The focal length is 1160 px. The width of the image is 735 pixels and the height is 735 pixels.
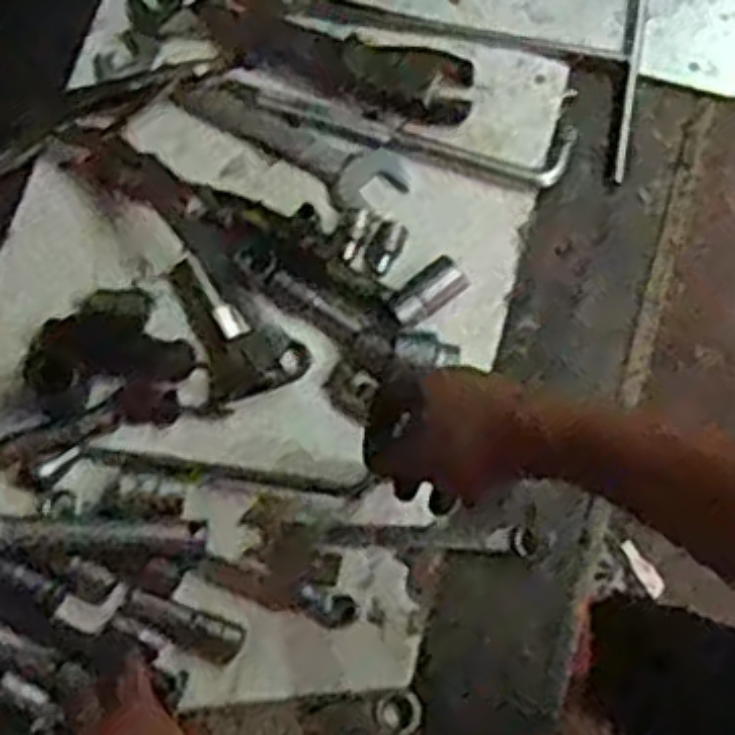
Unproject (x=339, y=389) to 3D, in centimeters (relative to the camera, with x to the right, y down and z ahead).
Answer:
(-2.0, 1.5, 80.2)

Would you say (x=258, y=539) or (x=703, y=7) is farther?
(x=703, y=7)

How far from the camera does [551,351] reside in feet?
2.668

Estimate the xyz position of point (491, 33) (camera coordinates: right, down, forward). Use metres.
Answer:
(0.094, -0.253, 0.862)

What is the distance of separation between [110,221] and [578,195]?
336 mm

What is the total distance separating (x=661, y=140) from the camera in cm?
84.7

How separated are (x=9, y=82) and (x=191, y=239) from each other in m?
0.208

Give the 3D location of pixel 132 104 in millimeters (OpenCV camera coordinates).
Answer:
(-168, -188, 815)

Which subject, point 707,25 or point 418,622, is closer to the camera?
point 418,622

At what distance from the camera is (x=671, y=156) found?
84.8cm

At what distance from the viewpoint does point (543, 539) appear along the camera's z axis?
30.53 inches

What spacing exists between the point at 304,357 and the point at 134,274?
133mm

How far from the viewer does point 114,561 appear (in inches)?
29.78

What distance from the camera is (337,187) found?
83.1 centimetres

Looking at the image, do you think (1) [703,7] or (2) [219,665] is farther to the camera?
(1) [703,7]

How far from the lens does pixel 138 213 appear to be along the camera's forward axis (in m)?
0.816

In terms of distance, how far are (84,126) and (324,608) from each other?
0.371 meters

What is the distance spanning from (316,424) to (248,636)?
0.143m

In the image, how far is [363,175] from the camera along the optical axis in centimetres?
83.0

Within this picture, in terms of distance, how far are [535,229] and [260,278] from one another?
19.9 cm

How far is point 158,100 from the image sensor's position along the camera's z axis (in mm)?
824
